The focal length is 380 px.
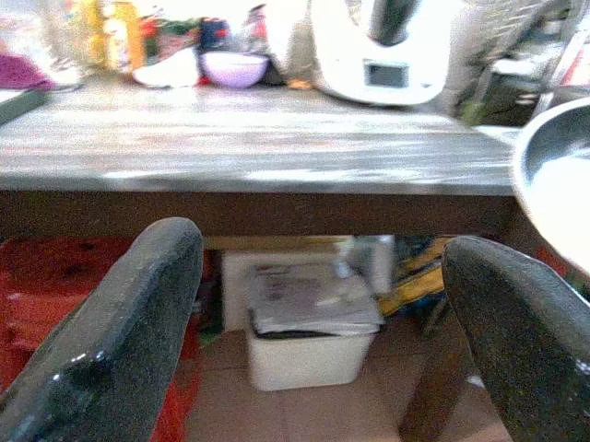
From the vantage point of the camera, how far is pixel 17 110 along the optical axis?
0.52 metres

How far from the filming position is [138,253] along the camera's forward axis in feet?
0.26

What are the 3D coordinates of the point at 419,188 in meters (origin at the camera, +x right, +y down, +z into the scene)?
(0.145, -0.037, 0.450)

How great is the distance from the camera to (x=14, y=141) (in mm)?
439

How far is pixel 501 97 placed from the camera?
0.93 m

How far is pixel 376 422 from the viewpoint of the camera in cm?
93.1

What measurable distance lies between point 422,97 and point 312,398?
0.78 metres

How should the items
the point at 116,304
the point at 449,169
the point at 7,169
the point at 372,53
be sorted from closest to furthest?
the point at 116,304 < the point at 7,169 < the point at 449,169 < the point at 372,53

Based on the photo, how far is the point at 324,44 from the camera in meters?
0.77

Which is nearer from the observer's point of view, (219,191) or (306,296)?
(219,191)

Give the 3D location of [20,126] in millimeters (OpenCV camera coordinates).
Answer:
(-363, -120, 487)

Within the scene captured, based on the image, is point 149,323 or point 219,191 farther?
point 219,191

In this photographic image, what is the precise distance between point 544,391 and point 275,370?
0.94 metres

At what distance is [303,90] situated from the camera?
874 mm

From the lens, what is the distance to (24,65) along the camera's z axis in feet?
1.89

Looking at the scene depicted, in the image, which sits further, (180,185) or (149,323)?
(180,185)

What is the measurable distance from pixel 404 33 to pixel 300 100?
0.27 metres

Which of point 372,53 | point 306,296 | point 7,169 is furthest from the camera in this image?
point 306,296

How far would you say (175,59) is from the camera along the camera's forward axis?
0.81m

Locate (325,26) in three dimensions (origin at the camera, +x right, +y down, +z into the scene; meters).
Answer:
(0.055, -0.400, 0.776)

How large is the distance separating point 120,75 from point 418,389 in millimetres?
937

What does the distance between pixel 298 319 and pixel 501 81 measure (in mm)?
750

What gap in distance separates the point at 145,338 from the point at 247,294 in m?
0.86
